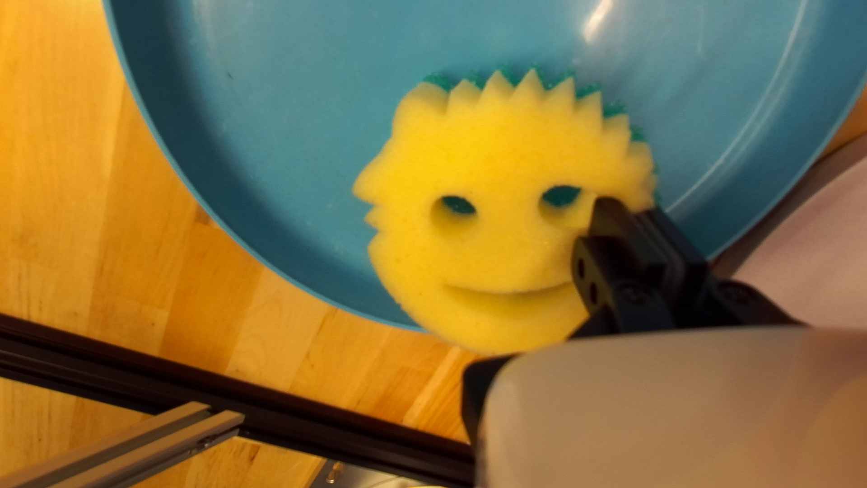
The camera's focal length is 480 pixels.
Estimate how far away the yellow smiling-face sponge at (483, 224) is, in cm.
16.3
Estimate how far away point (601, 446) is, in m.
0.064
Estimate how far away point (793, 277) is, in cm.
23.9
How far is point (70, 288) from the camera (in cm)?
23.0
